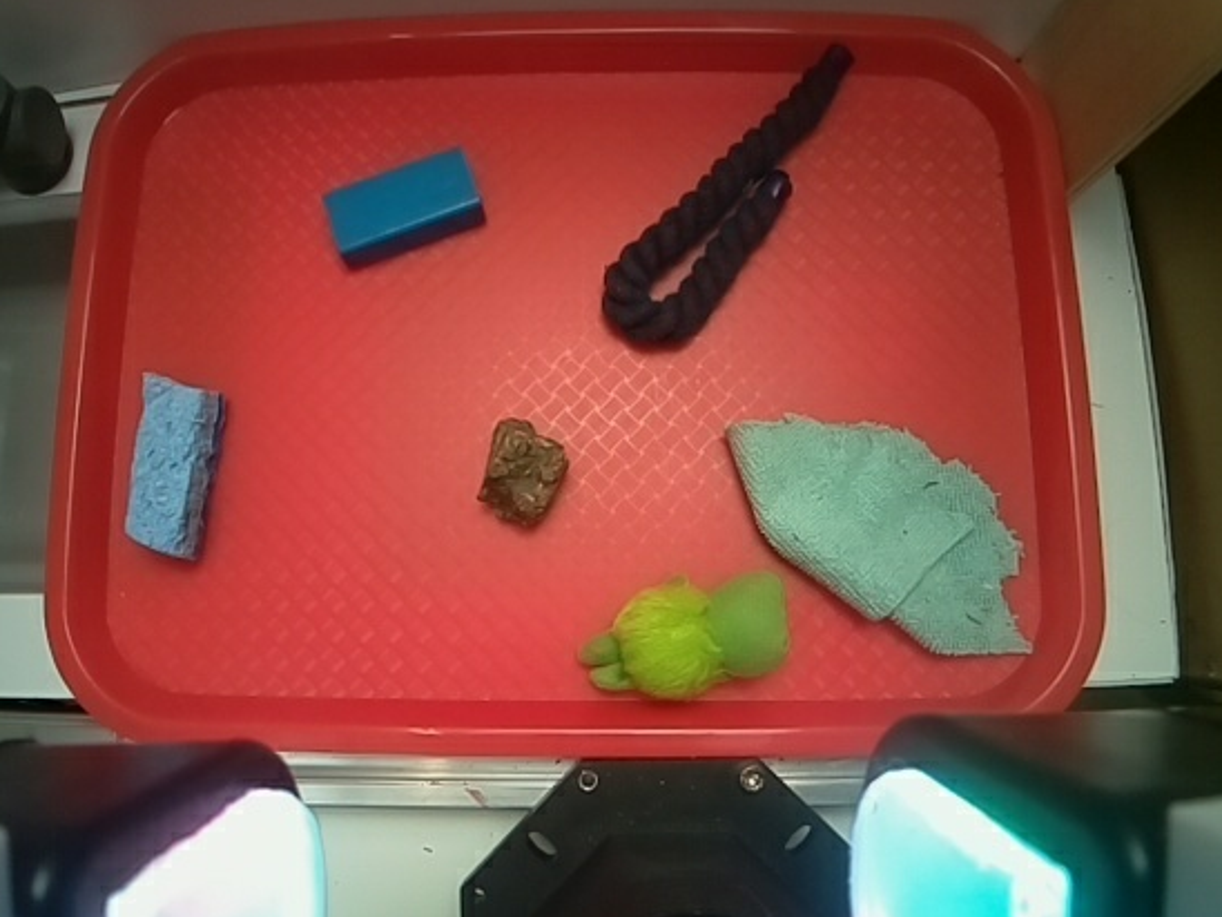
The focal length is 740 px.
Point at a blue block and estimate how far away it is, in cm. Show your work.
Location: (402, 206)
Edge pixels: (331, 234), (476, 183)
Size in pixels = √((476 - 331)² + (234 - 183)²) = 154 px
Physical size ≈ 6.3 cm
Depth = focal length · physical size / size in pixels = 740 · 6.3 / 154 = 30.3 cm
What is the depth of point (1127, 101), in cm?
25.3
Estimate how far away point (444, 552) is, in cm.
29.2
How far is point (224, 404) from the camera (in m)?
0.300
